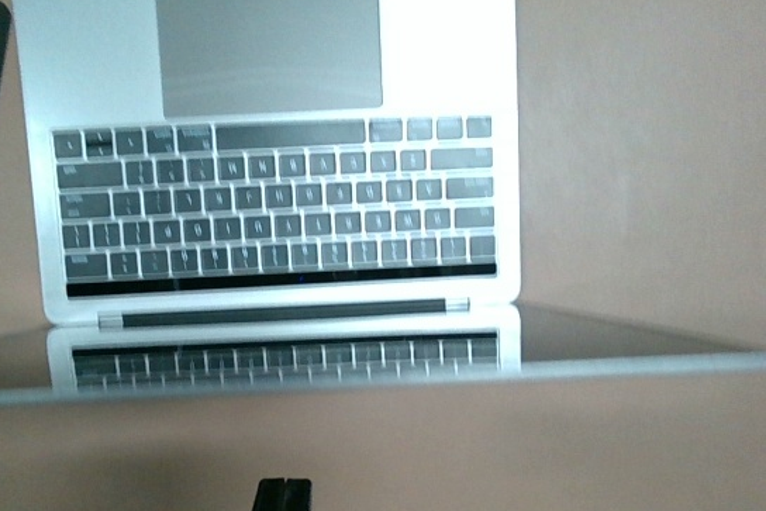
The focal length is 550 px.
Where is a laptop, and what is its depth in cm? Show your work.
Pixel: (282, 141)
Opposite edges: (29, 152), (518, 140)
Size in pixels = sqrt((518 - 29)^2 + (152 - 140)^2) = 489 px
Physical size: about 30.3 cm
Distance from the camera = focal length * physical size / size in pixels = 550 * 30.3 / 489 = 34.1 cm
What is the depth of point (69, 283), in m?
0.341
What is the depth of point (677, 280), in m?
0.357
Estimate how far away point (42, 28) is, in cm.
32.5
